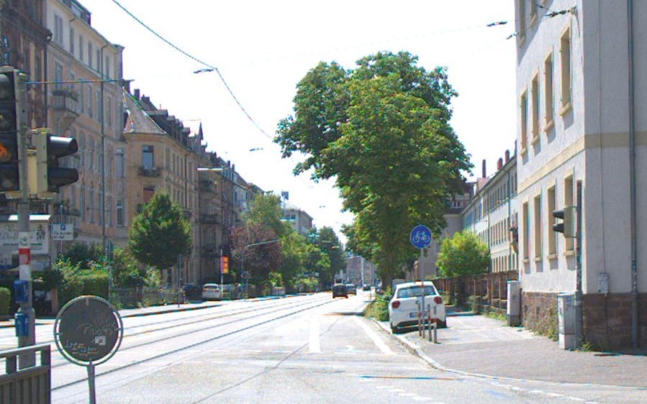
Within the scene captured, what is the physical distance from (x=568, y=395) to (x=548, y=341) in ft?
34.5

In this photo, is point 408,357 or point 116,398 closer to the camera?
point 116,398

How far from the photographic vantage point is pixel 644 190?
22.7m

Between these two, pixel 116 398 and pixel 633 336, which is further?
pixel 633 336

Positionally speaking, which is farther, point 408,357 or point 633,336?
point 408,357

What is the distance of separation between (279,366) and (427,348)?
6.35m

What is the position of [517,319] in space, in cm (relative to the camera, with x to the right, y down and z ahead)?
(580, 333, 3425)

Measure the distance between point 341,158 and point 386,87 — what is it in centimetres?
608

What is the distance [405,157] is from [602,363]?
104ft

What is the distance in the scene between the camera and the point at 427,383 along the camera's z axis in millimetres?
17699

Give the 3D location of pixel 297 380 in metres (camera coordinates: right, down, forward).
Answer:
(-0.41, 2.70, 18.34)

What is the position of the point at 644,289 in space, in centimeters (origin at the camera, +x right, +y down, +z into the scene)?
(634, 164, 2261)

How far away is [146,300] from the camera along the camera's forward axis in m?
78.0

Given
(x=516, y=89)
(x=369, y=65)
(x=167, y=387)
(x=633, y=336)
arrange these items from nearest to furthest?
1. (x=167, y=387)
2. (x=633, y=336)
3. (x=516, y=89)
4. (x=369, y=65)

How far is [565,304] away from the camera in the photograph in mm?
23527

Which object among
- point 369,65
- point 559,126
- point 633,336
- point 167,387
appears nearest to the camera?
point 167,387

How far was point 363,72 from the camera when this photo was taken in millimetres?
60770

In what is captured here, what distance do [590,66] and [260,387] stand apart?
10198 mm

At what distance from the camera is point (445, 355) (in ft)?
82.2

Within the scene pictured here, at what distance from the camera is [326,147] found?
6205cm

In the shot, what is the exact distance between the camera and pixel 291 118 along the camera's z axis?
6202 cm

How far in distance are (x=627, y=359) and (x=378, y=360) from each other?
17.8ft

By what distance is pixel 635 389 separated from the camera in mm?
16968
